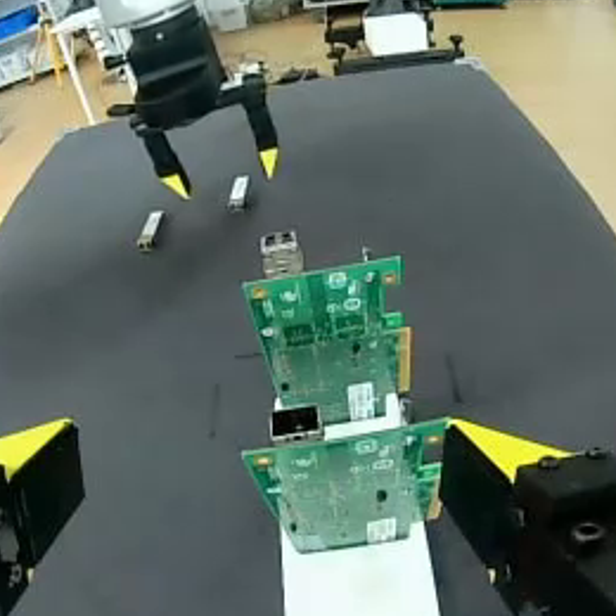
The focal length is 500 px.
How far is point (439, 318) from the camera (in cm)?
35.1
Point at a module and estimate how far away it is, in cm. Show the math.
Location: (328, 339)
Edges: (267, 357), (407, 332)
Span in pixels = sqrt((407 - 267)^2 + (357 - 332)^2) = 142 px
Real span ≈ 6.6 cm
Depth = focal length * real span / span in pixels = 500 * 6.6 / 142 = 23.2 cm
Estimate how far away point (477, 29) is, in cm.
285.0
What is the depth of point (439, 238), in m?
0.42
